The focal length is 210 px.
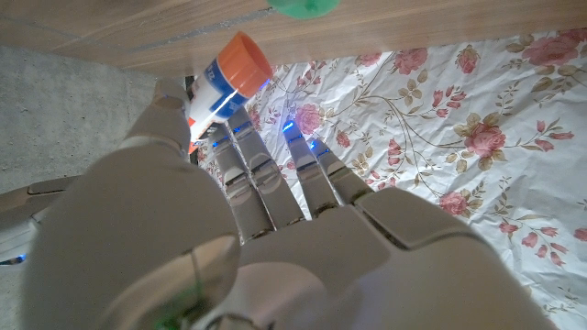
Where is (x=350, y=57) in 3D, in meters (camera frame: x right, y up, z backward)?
(0.150, 0.250, -0.497)

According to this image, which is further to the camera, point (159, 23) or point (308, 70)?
point (308, 70)

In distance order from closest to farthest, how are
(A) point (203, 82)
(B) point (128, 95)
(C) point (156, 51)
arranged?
(A) point (203, 82)
(C) point (156, 51)
(B) point (128, 95)

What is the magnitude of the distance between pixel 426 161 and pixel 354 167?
15.3 centimetres

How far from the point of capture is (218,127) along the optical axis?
0.130 meters

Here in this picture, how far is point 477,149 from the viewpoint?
391 millimetres

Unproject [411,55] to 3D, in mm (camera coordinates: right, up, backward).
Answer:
(262, 225, -440)

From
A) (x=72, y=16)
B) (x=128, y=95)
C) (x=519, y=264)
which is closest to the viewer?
(x=72, y=16)

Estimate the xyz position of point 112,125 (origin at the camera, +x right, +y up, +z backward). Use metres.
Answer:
(-0.579, 0.134, -0.673)

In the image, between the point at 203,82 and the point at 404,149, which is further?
the point at 404,149

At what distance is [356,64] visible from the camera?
1.616 ft

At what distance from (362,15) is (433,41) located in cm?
18.9

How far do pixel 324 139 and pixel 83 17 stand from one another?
1.710 ft

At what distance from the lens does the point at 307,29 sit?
0.360 meters

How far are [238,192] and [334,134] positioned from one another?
0.471 m

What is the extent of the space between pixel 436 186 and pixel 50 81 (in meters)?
0.994

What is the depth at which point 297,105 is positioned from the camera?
1.926ft

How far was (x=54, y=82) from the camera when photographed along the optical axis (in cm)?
56.0

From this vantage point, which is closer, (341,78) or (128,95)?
(341,78)

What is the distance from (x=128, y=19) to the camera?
344 mm

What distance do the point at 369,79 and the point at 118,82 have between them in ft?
2.546

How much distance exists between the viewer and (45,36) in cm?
43.2

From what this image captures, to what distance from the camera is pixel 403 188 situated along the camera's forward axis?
470 mm
